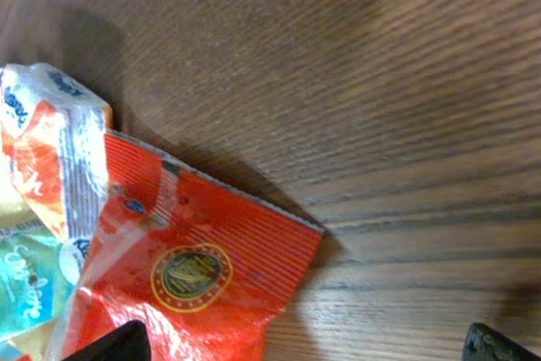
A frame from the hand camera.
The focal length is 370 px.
> In a straight line, how far is the red bag at pixel (202, 253) from the fingertips?
5.5cm
